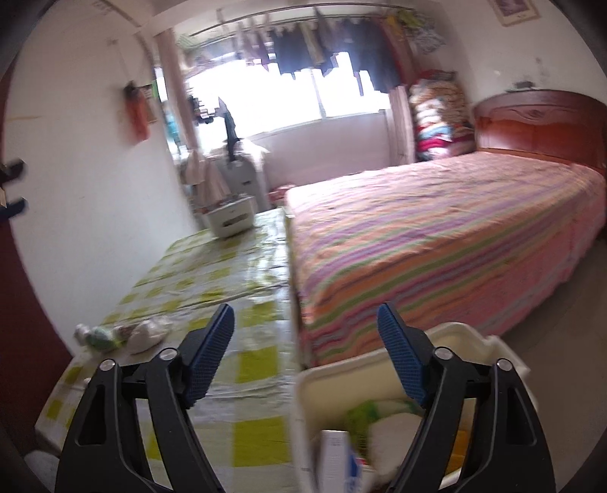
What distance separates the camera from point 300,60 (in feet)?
5.856

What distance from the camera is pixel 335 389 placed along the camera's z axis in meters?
0.217

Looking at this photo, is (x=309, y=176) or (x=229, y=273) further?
(x=309, y=176)

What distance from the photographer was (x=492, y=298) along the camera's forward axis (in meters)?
0.425

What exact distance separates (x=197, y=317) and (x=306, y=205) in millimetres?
733

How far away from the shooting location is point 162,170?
1.331 meters

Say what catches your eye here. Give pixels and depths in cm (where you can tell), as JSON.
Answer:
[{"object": "white wad", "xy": [148, 330], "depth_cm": 32.0}, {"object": "greenish wrapper", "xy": [99, 336]}, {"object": "white-blue carton", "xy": [338, 459]}, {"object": "cream trash bin", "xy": [326, 383], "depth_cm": 21.5}]

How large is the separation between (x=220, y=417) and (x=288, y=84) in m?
3.048

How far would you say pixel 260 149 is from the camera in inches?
92.84

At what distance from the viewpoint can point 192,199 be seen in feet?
5.890

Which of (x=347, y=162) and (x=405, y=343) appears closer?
(x=405, y=343)

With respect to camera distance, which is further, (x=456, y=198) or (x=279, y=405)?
(x=456, y=198)

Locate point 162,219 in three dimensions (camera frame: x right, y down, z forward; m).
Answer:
(-0.886, -0.183, 1.264)

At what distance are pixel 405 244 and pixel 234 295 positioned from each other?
0.352 metres

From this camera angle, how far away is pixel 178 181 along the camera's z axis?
156.7 centimetres

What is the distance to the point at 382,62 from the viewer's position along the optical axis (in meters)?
1.784

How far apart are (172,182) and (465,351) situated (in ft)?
5.972

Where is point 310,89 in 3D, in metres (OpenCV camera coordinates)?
(0.075, -1.947, 2.381)
